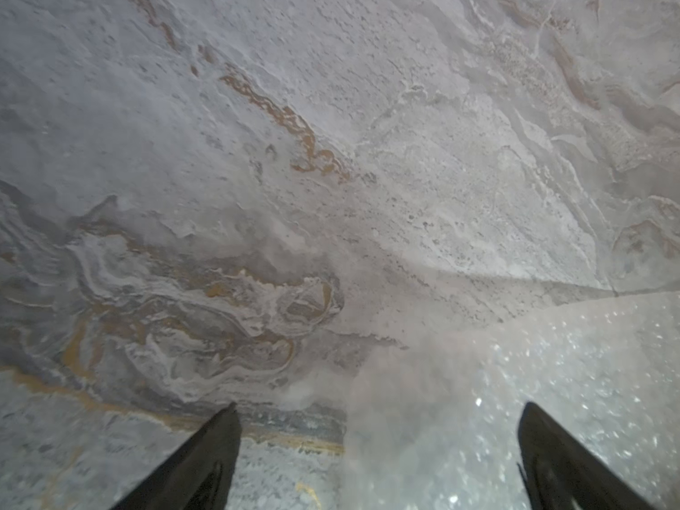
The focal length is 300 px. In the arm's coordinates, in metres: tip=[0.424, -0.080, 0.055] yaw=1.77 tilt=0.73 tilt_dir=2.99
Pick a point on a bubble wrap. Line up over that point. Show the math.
Bubble wrap: at (677, 380)
Going straight down, the gripper lands at: (353, 388)
Offset right in the image ≈ 0.205 m
Offset up in the image ≈ -0.008 m, after correcting for the viewing angle (in raw pixels, the point is above the landing spot)
Image right, in the arm's axes = (cos(yaw), sin(yaw)) = (cos(1.77), sin(1.77)) = (-0.198, 0.980)
Image up, in the arm's axes = (-sin(yaw), cos(yaw)) = (-0.980, -0.198)
Move = offset right × image right + offset up × image up = 0.205 × (-0.198, 0.980) + (-0.008) × (-0.980, -0.198) = (-0.033, 0.202) m
Goal = tip + move = (0.424, -0.080) + (-0.033, 0.202) = (0.391, 0.122) m
Length of the move = √((-0.033)² + 0.202²) = 0.205 m
Lined up to begin with (within 0.02 m)? 0.205 ≥ 0.02, so no
